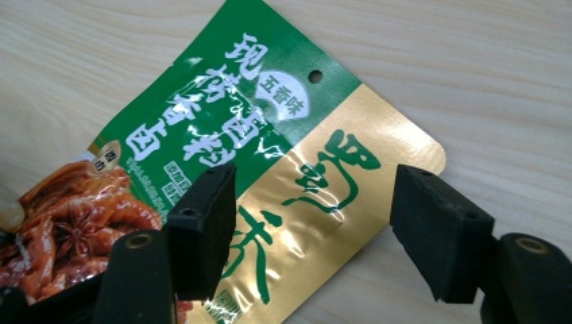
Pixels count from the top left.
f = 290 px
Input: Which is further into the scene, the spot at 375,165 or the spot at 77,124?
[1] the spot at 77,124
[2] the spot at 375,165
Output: 1
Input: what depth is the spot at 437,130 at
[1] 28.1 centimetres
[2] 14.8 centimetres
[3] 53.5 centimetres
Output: 2
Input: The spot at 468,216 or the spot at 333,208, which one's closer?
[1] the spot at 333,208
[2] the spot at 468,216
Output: 2
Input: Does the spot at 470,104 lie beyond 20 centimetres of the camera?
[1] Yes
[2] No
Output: 2
